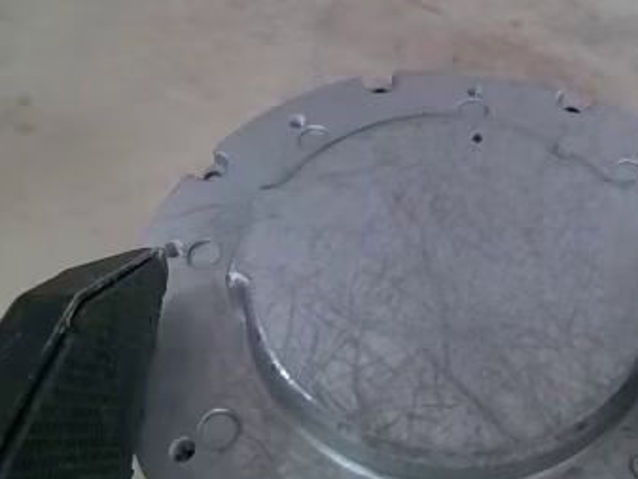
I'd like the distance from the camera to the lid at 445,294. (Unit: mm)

about 95 millimeters

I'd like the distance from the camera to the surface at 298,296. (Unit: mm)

about 97 millimeters

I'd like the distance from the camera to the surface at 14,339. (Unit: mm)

about 73 millimeters

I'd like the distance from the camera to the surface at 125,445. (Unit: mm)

about 87 millimeters

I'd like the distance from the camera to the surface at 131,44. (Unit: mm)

about 202 millimeters

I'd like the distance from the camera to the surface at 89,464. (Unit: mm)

about 76 millimeters

